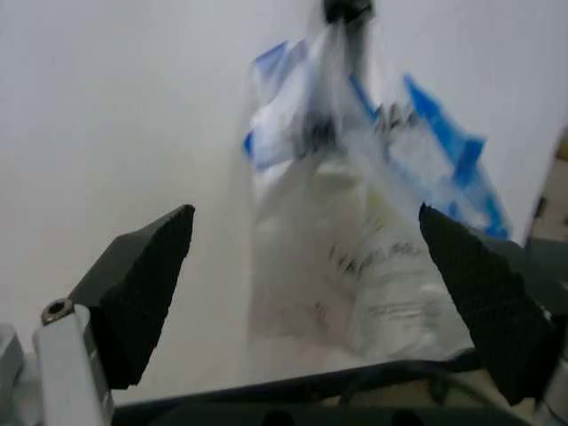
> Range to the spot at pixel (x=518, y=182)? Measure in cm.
It's about 56.5 centimetres away.
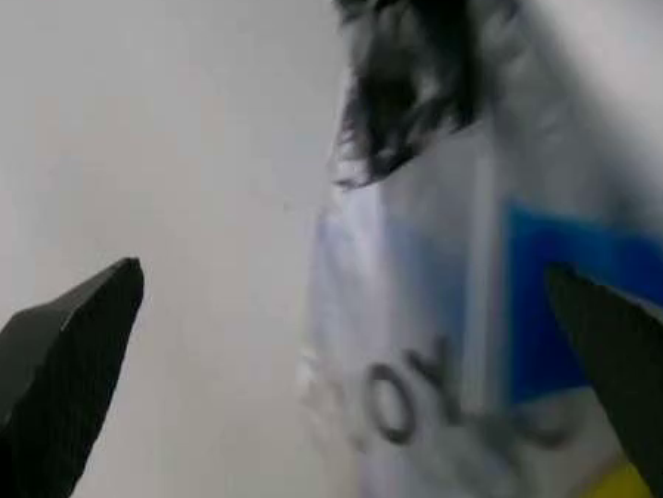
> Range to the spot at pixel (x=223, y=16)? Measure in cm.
It's about 24.9 centimetres away.
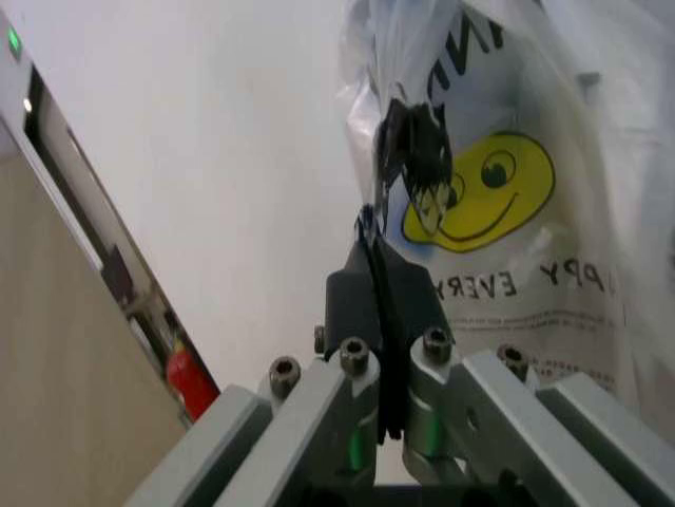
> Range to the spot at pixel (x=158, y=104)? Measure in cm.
It's about 59.3 centimetres away.
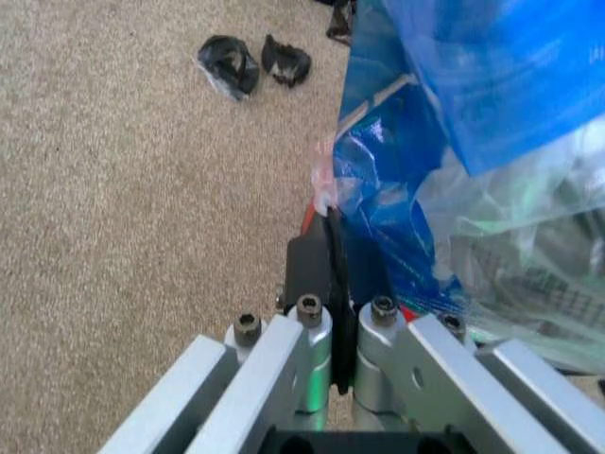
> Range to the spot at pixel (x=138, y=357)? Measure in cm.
It's about 27.4 centimetres away.
